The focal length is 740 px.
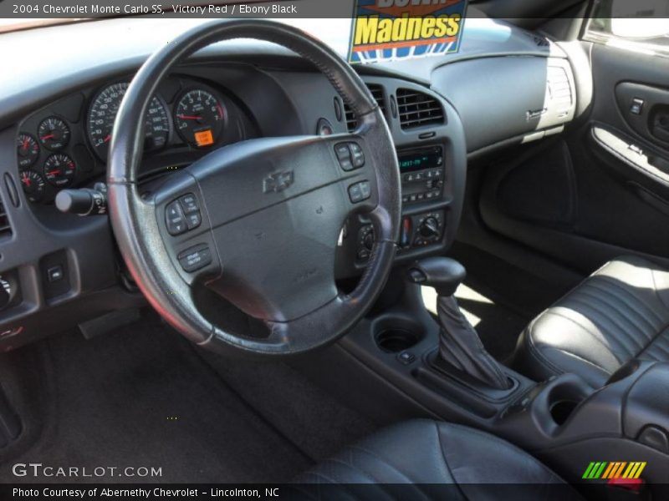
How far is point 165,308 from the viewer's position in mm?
1144

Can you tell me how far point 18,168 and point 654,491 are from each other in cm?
124

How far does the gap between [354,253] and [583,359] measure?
60 centimetres

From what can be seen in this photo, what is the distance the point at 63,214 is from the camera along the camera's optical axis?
4.63 ft

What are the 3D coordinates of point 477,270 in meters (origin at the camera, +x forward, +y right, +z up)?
(2.85, 0.55, -0.08)

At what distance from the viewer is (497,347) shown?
2.48m

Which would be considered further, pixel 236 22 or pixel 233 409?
pixel 233 409

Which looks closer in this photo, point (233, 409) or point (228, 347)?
point (228, 347)

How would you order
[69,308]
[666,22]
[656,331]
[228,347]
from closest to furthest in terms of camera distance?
[228,347], [69,308], [656,331], [666,22]

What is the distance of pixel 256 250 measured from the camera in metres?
1.29

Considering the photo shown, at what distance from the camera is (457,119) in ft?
6.58

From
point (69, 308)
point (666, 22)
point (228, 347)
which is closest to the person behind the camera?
point (228, 347)

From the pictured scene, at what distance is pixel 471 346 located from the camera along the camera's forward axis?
1700mm

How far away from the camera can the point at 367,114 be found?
1451mm

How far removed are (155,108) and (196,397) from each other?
95cm

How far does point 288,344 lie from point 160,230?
0.31m

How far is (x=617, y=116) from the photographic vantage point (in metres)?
2.50

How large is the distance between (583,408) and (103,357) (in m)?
1.34

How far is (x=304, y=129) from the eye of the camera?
1632 mm

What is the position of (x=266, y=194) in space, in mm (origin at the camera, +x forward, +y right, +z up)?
(1289, -118, 98)

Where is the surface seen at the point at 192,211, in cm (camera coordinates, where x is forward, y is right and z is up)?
(121, -23, 6)

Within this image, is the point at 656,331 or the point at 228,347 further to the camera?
the point at 656,331

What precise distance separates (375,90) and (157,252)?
0.86 metres
